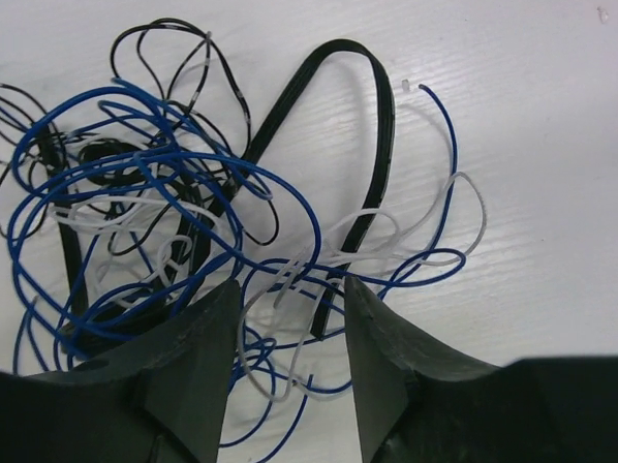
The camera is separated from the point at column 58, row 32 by 18.6 centimetres.
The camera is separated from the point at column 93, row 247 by 19.6 centimetres.
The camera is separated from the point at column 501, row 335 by 20.3 centimetres.
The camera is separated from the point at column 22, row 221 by 19.5 centimetres.
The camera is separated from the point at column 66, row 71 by 18.8 centimetres.
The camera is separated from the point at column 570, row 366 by 3.4 centimetres.
